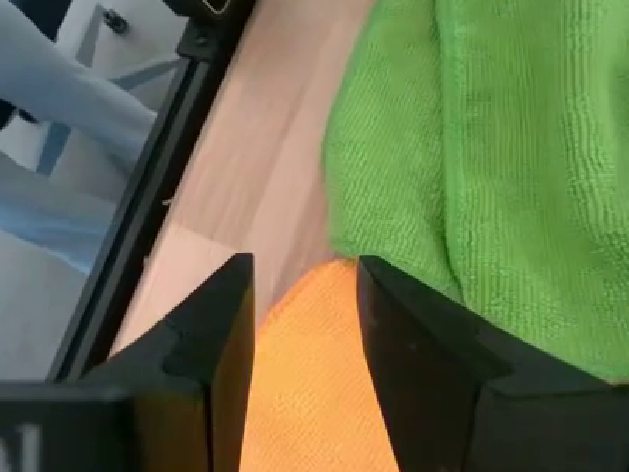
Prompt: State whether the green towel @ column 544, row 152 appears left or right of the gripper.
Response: right

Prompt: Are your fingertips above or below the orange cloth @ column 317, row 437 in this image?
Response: above

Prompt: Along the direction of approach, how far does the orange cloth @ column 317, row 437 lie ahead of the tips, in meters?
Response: 0.043

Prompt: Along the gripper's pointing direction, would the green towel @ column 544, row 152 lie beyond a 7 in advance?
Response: no

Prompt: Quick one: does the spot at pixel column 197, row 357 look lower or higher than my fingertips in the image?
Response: lower

